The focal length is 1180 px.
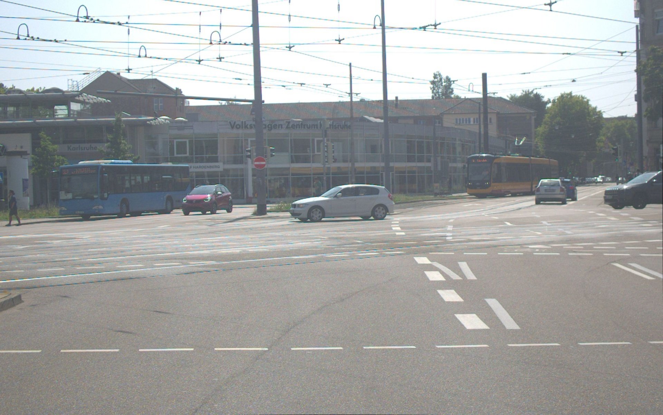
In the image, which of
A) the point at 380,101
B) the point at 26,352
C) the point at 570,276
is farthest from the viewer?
the point at 380,101

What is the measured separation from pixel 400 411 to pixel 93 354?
12.4 feet

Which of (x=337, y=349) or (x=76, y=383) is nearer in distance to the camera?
(x=76, y=383)

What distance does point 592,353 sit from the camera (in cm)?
1099

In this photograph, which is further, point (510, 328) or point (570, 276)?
point (570, 276)

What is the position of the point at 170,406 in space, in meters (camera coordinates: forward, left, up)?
(8.27, 1.11, -1.41)

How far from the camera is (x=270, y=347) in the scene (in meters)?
11.4

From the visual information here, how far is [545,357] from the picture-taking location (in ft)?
35.2

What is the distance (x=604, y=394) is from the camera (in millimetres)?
8772

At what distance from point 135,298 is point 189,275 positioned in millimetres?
3248

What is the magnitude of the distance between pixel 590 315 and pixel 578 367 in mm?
4028

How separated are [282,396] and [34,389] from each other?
190cm

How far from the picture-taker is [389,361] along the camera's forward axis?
10382 millimetres

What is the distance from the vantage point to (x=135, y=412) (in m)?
7.99

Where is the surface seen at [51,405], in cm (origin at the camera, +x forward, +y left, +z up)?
(829, 194, -141)

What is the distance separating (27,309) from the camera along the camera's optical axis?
14.5 meters

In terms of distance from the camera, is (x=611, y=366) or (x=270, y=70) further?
(x=270, y=70)

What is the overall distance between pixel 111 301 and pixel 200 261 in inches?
280

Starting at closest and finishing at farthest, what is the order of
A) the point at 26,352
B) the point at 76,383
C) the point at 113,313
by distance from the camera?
the point at 76,383 < the point at 26,352 < the point at 113,313

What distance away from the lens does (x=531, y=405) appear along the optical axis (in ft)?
27.3

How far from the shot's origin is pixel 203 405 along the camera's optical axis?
27.4 feet

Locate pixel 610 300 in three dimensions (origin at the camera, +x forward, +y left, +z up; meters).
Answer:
(15.78, -3.75, -1.28)

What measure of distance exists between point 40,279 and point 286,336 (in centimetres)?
775
